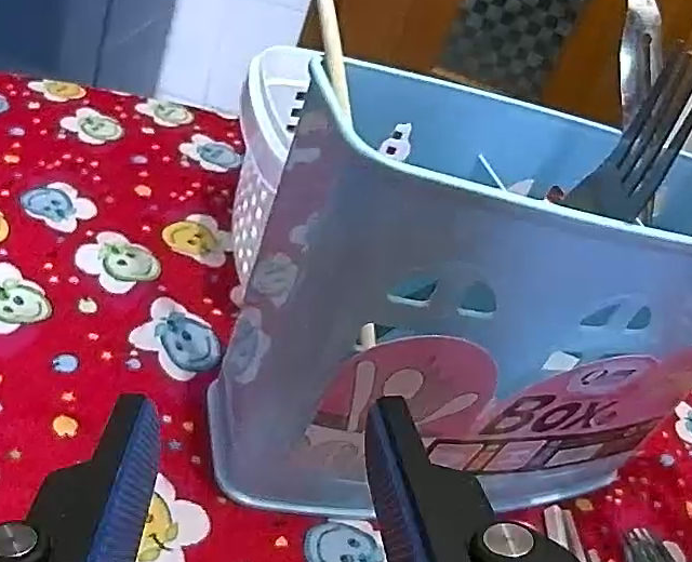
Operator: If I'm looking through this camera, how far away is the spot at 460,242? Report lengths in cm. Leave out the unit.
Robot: 16
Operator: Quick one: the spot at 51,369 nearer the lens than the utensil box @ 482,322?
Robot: Nope.
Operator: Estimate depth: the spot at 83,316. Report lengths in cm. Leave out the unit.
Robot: 26
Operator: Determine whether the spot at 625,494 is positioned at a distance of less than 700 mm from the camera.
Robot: Yep.
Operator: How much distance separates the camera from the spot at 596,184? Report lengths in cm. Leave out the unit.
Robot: 18
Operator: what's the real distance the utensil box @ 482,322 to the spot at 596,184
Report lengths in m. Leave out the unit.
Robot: 0.05
